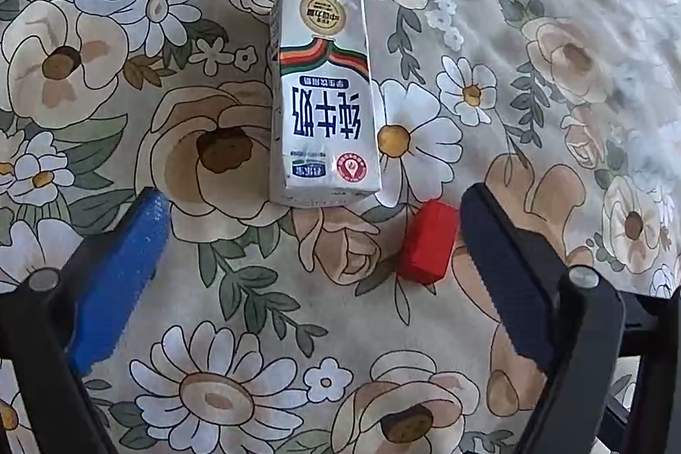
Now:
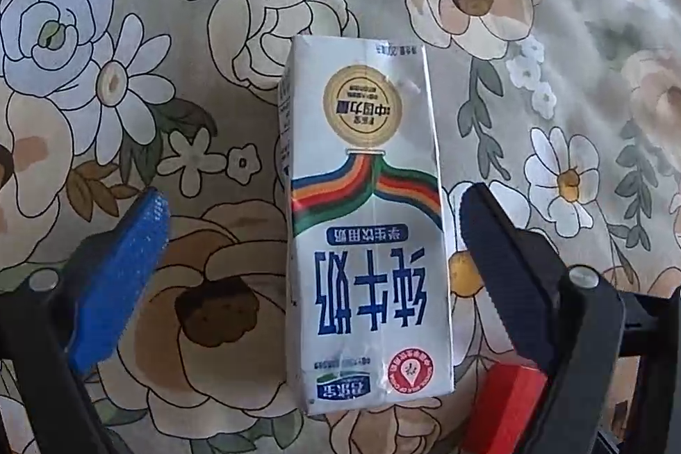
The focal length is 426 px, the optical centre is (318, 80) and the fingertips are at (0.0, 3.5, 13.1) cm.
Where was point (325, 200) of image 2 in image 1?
[299, 60]
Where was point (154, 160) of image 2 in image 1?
[186, 55]
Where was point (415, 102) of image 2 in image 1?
[354, 15]
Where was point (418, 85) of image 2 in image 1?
[357, 5]
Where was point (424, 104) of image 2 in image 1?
[360, 17]
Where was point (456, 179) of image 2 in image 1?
[385, 77]
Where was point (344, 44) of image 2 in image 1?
out of view
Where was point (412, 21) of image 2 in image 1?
out of view
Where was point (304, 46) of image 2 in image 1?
out of view
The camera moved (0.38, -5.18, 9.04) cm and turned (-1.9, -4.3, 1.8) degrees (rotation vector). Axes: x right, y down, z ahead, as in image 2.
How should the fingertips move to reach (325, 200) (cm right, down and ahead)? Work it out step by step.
Match in image 1: (299, 60)
Lens distortion: small
Corrected for the turn = (299, 60) rotated by (1.9, 4.3, -1.8) degrees = (330, 46)
Disparity in y = 46 - 200 = -154 px
Pixels from centre = 46 - 80 = -34 px
Depth = (focal length * move down - pixels from centre * move ahead) / disparity = (426 * (-5.18) - (-34) * 9.04) / (-154) = (-2206.68 - (-307.36)) / (-154) = -1899.32 / (-154) = 12.3 cm
Right of the camera = (x - centre x) * depth / focal length = (325 - 318) * 12.3 / 426 = 0.2 cm
Down from the camera = (y - centre y) * depth / focal length = (200 - 80) * 12.3 / 426 = 3.5 cm
Offset = (right, down, depth) - fingertips = (0.2, 3.5, 12.3) - (0.0, 3.5, 13.1) = (0.2, 0.0, -0.8) cm
Between the fingers? yes
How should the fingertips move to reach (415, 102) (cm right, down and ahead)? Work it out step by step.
Match in image 1: (354, 15)
Lens distortion: small
Corrected for the turn = (354, 15) rotated by (1.9, 4.3, -1.8) degrees = (384, -2)
Disparity in y = -2 - 102 = -104 px
Pixels from centre = -2 - 80 = -82 px
Depth = (focal length * move down - pixels from centre * move ahead) / disparity = (426 * (-5.18) - (-82) * 9.04) / (-104) = (-2206.68 - (-741.28)) / (-104) = -1465.4 / (-104) = 14.1 cm
Right of the camera = (x - centre x) * depth / focal length = (415 - 318) * 14.1 / 426 = 3.2 cm
Down from the camera = (y - centre y) * depth / focal length = (102 - 80) * 14.1 / 426 = 0.7 cm
Offset = (right, down, depth) - fingertips = (3.2, 0.7, 14.1) - (0.0, 3.5, 13.1) = (3.2, -2.8, 1.0) cm
Between the fingers? no
